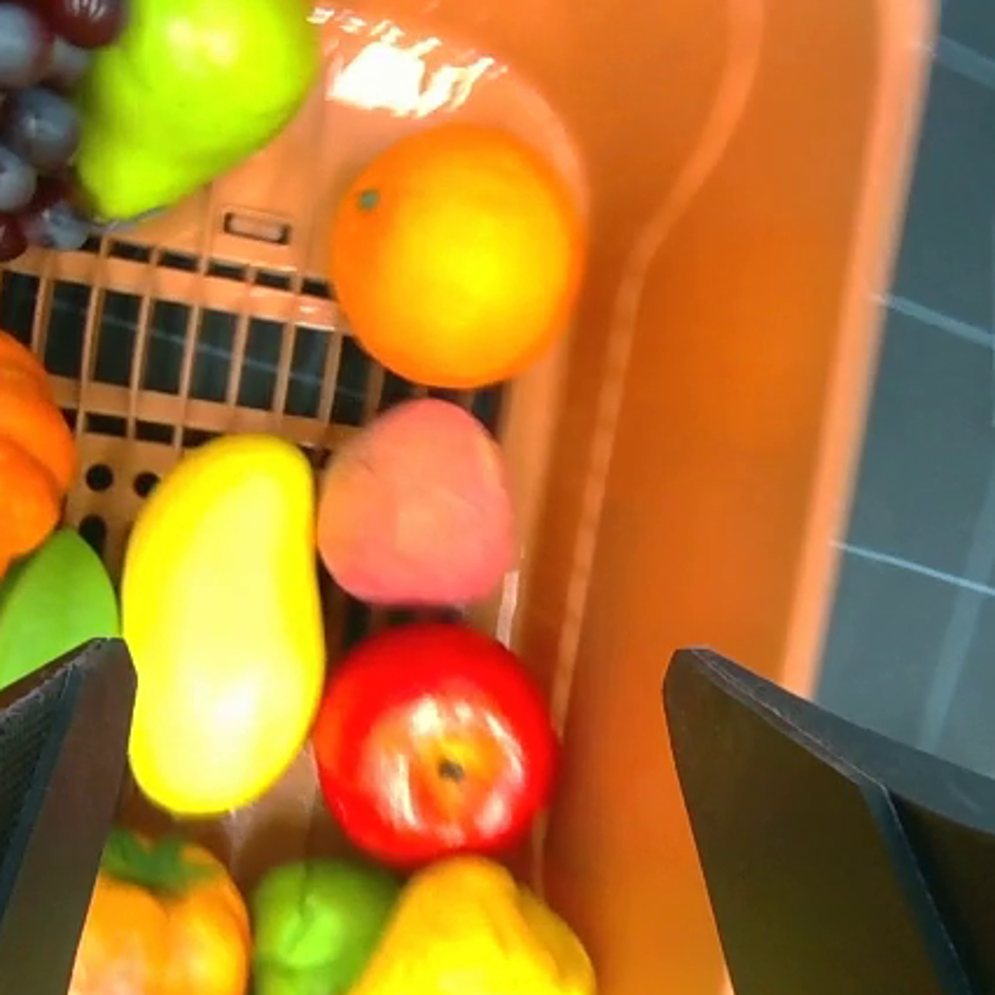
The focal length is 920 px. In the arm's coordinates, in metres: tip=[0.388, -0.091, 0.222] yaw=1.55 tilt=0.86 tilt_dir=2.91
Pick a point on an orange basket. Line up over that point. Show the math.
Orange basket: pixel (699, 339)
Spot straight below the gripper: (298, 597)
Gap right in the image ≈ 0.109 m
Gap up in the image ≈ 0.075 m
Image right, in the arm's axes = (cos(yaw), sin(yaw)) = (cos(1.55), sin(1.55)) = (0.021, 1.000)
Image up, in the arm's axes = (-sin(yaw), cos(yaw)) = (-1.000, 0.021)
Move = gap right × image right + gap up × image up = 0.109 × (0.021, 1.000) + 0.075 × (-1.000, 0.021) = (-0.073, 0.111) m
New position = tip + move = (0.388, -0.091) + (-0.073, 0.111) = (0.315, 0.020) m
Distance to move = √((-0.073)² + 0.111²) = 0.133 m
Already lined up (within 0.02 m)? 0.133 ≥ 0.02, so no
